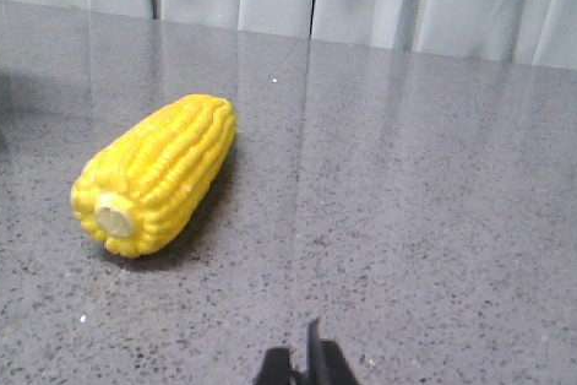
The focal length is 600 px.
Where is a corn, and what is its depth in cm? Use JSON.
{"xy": [137, 191], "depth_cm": 26.0}
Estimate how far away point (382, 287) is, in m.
0.28
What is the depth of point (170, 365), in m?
0.22
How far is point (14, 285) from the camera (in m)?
0.26
